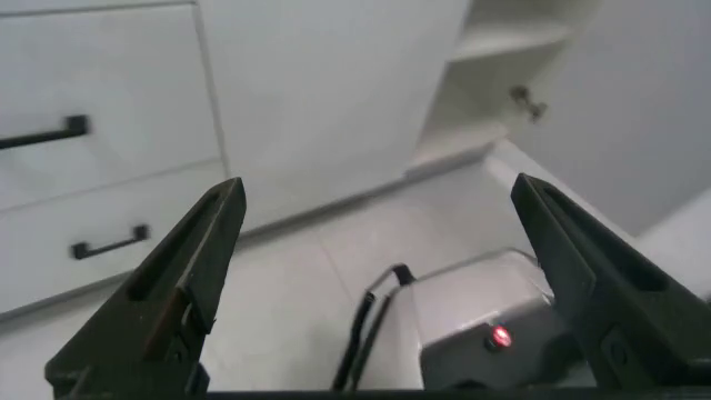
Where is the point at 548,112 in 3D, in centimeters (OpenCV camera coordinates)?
(47.6, -22.8, 89.5)

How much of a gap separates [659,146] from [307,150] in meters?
0.726

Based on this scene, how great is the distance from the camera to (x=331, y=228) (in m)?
0.862

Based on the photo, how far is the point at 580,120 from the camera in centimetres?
84.5

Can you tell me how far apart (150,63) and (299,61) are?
175mm

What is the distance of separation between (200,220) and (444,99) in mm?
1022

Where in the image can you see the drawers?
(100,167)

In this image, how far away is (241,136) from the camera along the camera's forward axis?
0.525 meters

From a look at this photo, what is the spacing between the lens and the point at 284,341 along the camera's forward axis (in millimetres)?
702

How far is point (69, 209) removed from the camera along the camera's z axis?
479 millimetres

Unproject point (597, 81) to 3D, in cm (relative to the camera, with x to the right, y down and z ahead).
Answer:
(52.5, -26.8, 78.5)

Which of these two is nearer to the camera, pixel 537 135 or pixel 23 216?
pixel 23 216

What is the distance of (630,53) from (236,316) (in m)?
0.938

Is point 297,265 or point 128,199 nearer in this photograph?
point 128,199

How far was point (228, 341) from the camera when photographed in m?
0.684

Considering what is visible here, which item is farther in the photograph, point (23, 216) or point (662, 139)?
point (662, 139)

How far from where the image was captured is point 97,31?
345 millimetres

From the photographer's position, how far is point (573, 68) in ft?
2.660
